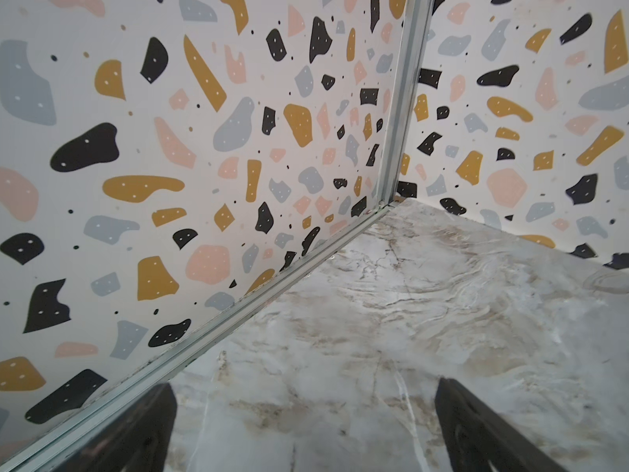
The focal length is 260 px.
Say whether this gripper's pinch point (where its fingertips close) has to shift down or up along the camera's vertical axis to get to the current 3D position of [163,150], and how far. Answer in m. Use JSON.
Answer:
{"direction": "up", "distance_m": 0.129}

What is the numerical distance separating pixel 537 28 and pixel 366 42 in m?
0.223

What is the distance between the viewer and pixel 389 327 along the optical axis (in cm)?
29.0

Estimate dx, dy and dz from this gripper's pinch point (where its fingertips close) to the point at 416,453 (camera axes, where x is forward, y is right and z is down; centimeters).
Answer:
(10.5, 8.1, 10.0)

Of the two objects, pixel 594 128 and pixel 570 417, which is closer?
pixel 570 417

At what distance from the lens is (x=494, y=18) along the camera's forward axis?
1.312 ft

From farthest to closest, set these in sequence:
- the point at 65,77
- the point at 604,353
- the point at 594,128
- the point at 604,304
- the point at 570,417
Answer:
1. the point at 594,128
2. the point at 604,304
3. the point at 604,353
4. the point at 570,417
5. the point at 65,77

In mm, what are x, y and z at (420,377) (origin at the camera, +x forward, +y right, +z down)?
(245, 99, 124)

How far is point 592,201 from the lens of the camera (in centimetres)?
40.0

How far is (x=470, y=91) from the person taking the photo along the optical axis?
0.447 meters

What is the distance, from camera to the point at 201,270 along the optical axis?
1.032 feet

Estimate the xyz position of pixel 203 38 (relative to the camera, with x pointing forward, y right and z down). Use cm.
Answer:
(24.3, -10.0, -16.5)

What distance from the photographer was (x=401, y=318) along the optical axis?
0.301m

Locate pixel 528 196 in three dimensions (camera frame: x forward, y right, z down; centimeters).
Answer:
(44.7, 34.8, -5.9)

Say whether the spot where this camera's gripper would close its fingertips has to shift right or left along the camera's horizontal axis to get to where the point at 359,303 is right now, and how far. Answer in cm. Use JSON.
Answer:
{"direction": "right", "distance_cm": 5.7}

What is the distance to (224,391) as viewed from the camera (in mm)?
229

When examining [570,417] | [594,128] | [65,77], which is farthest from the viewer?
[594,128]

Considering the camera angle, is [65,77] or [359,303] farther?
[359,303]

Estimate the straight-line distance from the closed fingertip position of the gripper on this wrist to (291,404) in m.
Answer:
0.155

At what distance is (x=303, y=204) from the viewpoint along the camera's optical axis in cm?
41.8

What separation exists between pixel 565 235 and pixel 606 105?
0.568 ft

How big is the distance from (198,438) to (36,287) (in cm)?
17.2

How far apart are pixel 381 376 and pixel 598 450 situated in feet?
0.541

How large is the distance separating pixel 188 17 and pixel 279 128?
5.20 inches

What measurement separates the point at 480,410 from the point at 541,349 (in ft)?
0.923

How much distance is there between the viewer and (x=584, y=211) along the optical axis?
1.342 feet

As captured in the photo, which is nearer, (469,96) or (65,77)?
(65,77)
